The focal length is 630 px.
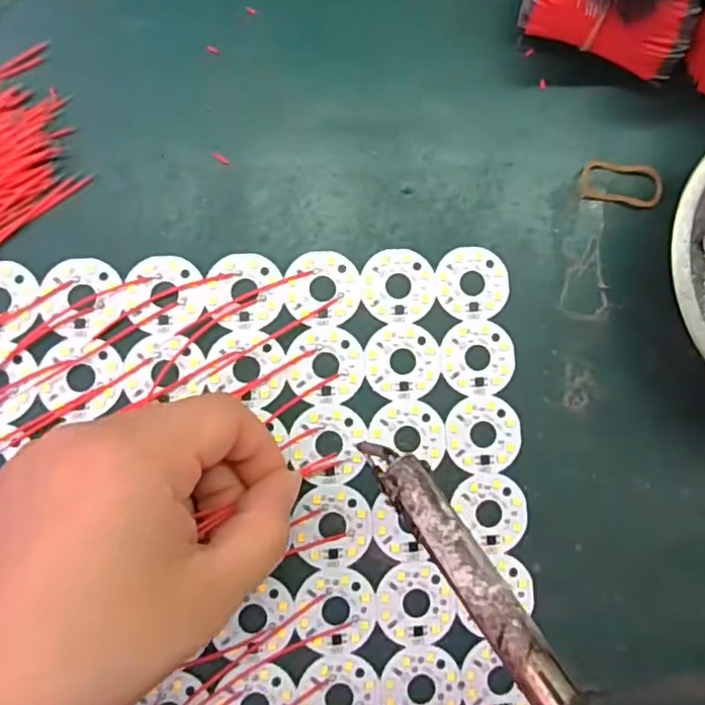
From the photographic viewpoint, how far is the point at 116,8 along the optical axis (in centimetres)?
26.1

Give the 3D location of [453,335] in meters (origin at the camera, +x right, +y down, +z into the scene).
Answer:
(0.042, -0.007, 0.257)

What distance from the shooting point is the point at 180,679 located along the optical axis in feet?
0.81

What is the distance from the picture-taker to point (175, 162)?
258 millimetres

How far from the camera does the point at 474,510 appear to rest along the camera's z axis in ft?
0.83

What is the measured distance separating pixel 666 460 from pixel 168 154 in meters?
0.24

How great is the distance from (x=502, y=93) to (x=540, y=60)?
2.4 centimetres

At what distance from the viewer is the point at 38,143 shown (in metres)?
0.25

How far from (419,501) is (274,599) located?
0.08m

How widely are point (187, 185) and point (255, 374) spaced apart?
0.08 m

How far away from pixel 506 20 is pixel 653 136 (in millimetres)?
83

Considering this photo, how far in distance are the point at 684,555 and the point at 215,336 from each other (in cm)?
21.1

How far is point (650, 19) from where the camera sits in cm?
23.8

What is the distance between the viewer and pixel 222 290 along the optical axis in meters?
0.26

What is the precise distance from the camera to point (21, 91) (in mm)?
255

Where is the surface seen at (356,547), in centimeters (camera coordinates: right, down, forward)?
(0.2, 7.4, 25.0)

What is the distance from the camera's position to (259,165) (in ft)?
0.85

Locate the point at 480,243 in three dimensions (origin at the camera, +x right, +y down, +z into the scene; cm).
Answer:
(5.5, -4.6, 26.1)
